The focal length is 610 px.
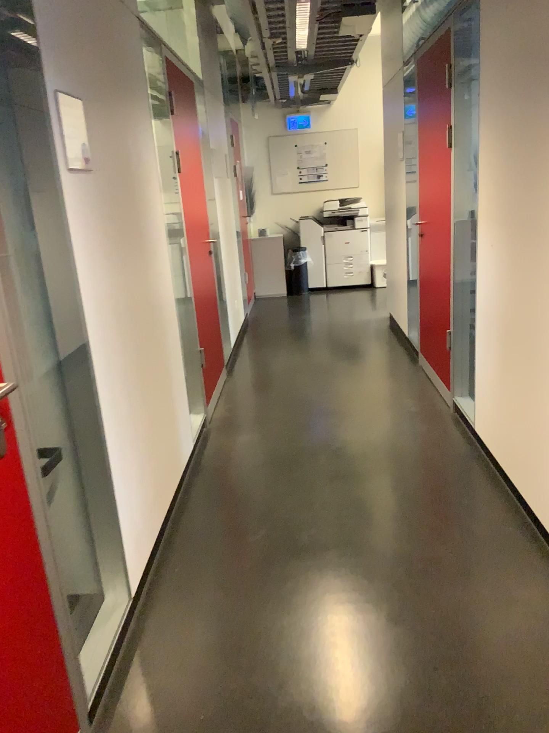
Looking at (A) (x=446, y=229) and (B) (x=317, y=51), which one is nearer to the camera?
(A) (x=446, y=229)

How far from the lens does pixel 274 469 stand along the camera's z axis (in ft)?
10.3

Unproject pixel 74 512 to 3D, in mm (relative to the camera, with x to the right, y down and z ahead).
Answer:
(-688, 532, 2102)

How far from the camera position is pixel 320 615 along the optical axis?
205cm

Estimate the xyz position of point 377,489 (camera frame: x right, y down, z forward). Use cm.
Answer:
(49, 61, 284)

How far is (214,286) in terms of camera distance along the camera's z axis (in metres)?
4.26

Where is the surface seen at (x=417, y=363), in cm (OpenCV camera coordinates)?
(110, 4, 462)

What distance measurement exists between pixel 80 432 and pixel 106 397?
0.45 feet

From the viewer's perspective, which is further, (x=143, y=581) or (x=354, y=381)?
(x=354, y=381)

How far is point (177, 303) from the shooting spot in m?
3.49

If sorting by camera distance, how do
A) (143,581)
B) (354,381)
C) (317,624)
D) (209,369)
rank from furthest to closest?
(354,381)
(209,369)
(143,581)
(317,624)

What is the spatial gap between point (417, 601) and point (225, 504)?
3.47 ft

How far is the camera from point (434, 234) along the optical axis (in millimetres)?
3855

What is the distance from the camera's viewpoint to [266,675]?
1.81 m

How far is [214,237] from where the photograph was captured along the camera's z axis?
4422 mm

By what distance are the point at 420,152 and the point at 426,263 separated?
735 mm

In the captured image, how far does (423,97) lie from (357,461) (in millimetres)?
2325

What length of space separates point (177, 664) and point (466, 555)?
1.13 m

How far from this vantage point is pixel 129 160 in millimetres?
2414

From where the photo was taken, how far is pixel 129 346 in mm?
2285

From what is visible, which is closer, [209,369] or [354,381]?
[209,369]

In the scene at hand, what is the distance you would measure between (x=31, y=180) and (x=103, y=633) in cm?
142

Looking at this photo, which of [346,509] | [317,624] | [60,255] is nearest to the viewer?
[60,255]
